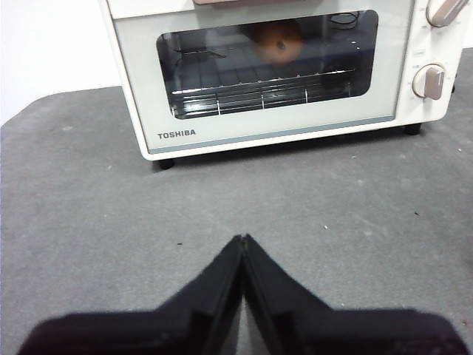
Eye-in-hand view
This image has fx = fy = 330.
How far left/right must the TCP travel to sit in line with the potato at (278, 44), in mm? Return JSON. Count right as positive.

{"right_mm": 35}

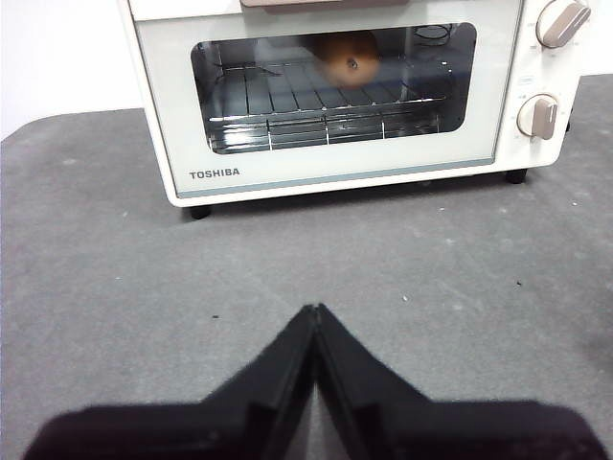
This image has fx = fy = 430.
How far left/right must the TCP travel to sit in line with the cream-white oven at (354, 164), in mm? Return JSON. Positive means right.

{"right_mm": 36}

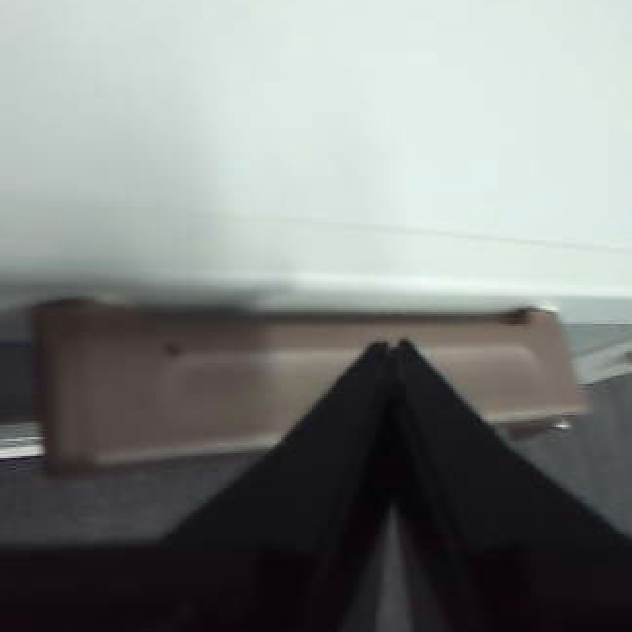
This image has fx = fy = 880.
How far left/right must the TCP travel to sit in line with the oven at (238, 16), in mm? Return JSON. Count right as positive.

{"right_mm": -33}

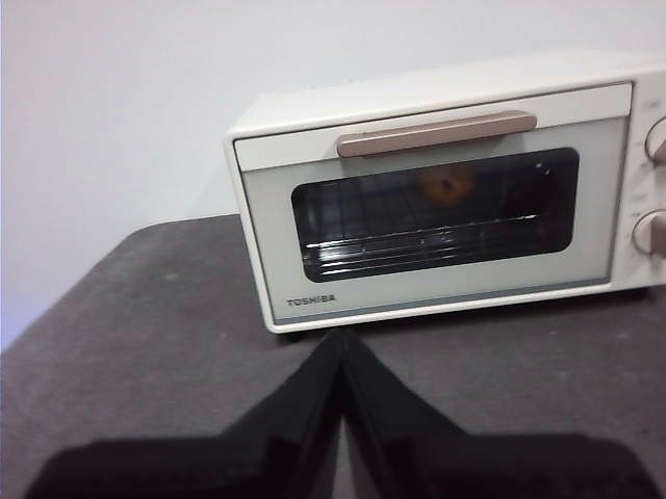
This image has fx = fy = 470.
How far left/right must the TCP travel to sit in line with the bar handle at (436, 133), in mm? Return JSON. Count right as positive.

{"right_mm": 64}

